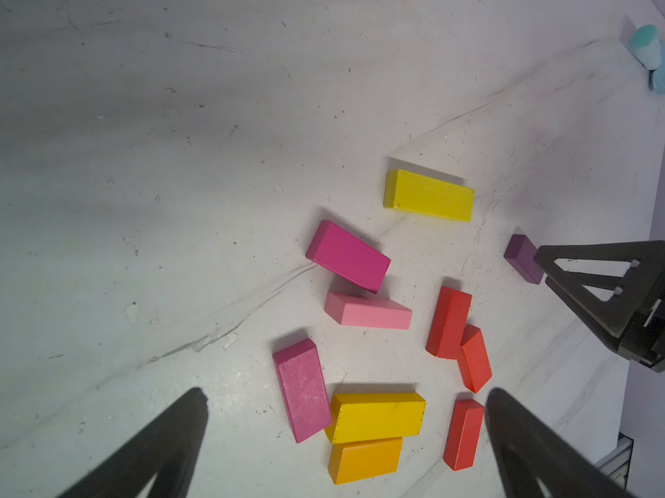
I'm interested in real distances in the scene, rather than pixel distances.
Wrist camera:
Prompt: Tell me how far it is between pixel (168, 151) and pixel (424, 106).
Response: Best guess: 0.194 metres.

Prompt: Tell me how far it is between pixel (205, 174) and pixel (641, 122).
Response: Best guess: 0.637 metres.

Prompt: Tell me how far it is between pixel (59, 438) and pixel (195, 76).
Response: Best guess: 0.197 metres.

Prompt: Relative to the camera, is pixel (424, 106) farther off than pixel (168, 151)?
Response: Yep.

